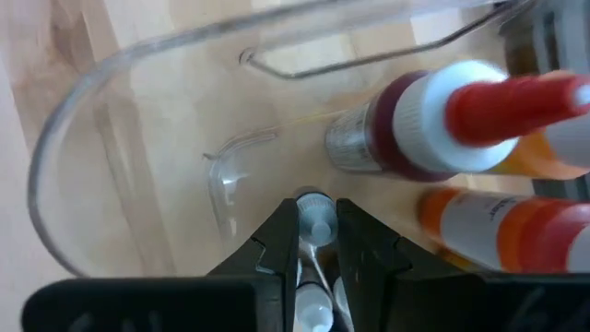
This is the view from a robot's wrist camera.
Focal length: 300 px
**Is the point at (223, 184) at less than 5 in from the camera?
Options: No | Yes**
No

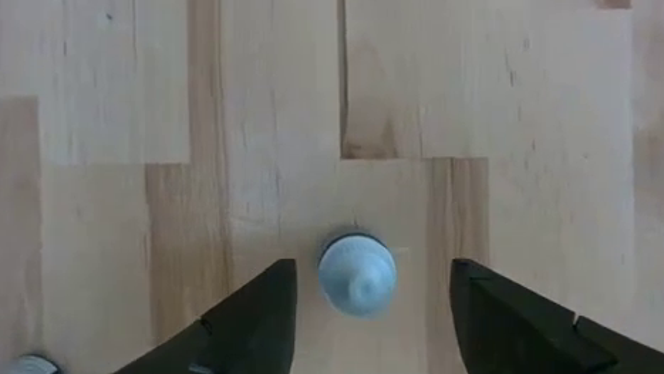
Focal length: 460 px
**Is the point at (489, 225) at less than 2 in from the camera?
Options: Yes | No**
No

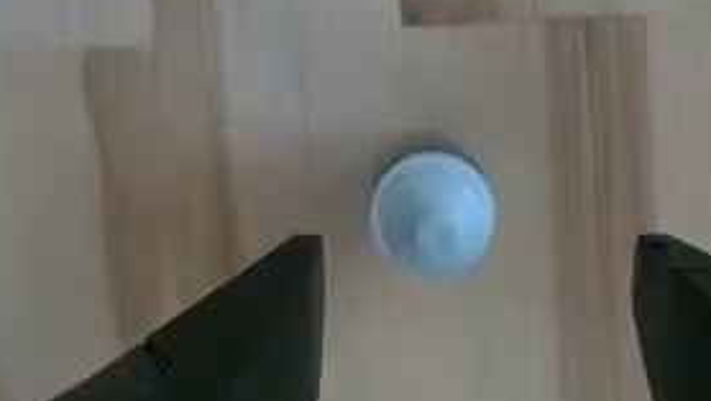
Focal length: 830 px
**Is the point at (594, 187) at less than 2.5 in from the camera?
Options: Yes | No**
No

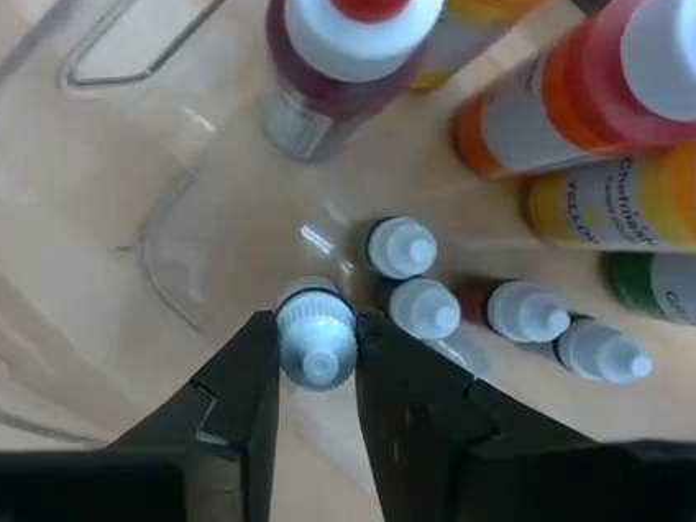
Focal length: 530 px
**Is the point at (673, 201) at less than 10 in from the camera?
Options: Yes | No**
Yes

